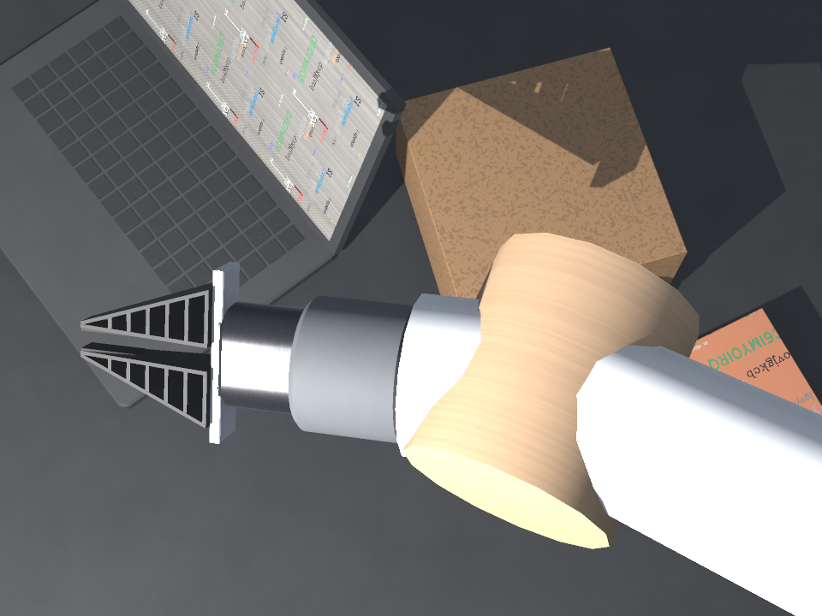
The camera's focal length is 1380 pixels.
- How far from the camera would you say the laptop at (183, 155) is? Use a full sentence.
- Looking through the camera, the laptop at (183, 155) is about 114.2 cm away.
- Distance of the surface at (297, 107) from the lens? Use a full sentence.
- Along the camera's viewing axis, the surface at (297, 107) is 105.5 cm out.
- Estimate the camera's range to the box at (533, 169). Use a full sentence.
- The camera's distance to the box at (533, 169) comes out to 104.7 cm.
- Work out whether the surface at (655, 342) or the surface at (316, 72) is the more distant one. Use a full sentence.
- Of the surface at (655, 342) and the surface at (316, 72), the one sitting further away is the surface at (316, 72).
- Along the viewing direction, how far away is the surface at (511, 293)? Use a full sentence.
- The z-distance from the camera to the surface at (511, 293) is 65.6 cm.
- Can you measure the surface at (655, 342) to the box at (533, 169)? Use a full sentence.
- As the crow flies, the surface at (655, 342) to the box at (533, 169) is 42.0 cm.
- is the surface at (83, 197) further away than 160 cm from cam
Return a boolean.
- false
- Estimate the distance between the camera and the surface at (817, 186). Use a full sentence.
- In camera coordinates, the surface at (817, 186) has a depth of 114.8 cm.
